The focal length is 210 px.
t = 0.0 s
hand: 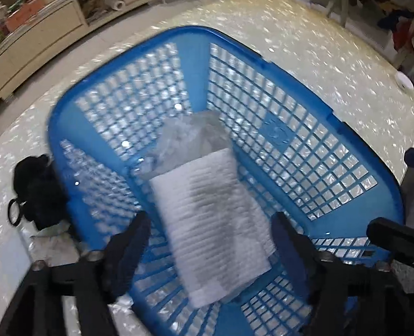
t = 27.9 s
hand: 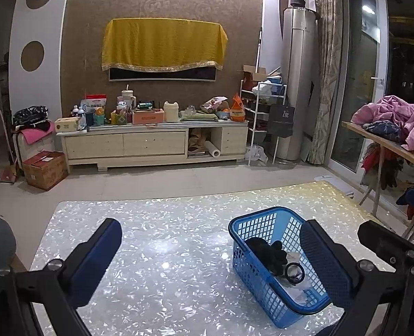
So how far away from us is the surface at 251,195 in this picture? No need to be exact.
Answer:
800 millimeters
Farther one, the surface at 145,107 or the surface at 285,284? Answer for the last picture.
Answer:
the surface at 145,107
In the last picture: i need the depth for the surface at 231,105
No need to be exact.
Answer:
2137 millimeters
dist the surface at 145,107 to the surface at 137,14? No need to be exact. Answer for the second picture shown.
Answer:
978 millimeters
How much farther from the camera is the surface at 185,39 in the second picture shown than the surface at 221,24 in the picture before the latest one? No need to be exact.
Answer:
1345 millimeters
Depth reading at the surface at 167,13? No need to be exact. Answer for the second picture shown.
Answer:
1618 millimeters
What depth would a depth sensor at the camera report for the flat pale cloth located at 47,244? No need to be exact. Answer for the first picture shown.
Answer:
216 millimeters
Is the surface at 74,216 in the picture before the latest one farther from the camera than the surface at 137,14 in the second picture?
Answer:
no
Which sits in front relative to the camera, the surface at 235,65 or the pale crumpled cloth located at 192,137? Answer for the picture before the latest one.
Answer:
the surface at 235,65
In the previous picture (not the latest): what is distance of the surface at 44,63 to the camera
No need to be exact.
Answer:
1020 millimeters
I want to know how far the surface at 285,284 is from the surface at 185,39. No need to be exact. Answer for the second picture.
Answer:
2030 millimeters
